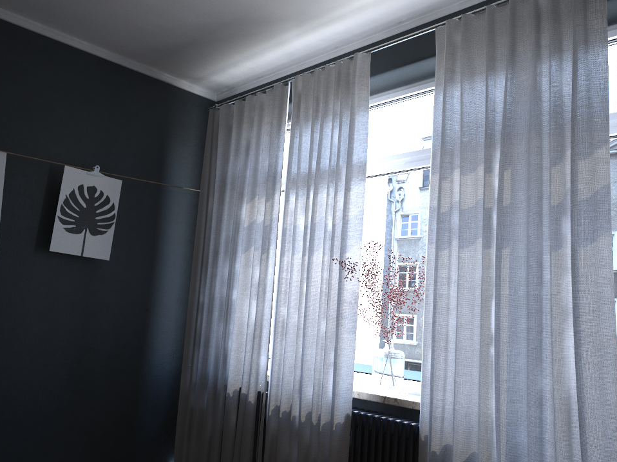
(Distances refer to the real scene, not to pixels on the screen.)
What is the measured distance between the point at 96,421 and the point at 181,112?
7.75 ft

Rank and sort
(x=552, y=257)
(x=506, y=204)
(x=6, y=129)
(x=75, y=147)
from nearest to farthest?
(x=552, y=257)
(x=506, y=204)
(x=6, y=129)
(x=75, y=147)

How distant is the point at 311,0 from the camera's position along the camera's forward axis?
3256 mm

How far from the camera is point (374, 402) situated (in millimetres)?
3126

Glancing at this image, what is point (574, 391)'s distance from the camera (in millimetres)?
2228

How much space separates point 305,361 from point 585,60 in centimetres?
206

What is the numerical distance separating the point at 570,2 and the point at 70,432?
380cm

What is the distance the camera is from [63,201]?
3716 mm

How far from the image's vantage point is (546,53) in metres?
2.55

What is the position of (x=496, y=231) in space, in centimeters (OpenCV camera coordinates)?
(84, 0, 254)

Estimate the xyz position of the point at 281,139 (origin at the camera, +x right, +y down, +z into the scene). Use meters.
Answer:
(-0.18, -0.62, 3.84)

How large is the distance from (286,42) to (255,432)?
251cm

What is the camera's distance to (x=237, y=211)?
3998 millimetres

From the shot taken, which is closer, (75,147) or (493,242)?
(493,242)

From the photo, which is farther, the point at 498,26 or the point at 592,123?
the point at 498,26

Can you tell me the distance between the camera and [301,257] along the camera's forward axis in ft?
11.4

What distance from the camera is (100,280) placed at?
3970 millimetres

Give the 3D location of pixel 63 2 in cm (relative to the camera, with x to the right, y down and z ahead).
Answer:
(-148, -138, 347)

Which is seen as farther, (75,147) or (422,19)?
(75,147)

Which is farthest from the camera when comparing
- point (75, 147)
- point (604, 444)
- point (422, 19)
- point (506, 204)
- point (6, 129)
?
point (75, 147)

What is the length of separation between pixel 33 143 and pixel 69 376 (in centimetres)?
154

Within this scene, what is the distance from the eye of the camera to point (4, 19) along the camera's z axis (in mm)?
3625

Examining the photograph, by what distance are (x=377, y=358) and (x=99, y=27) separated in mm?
2750
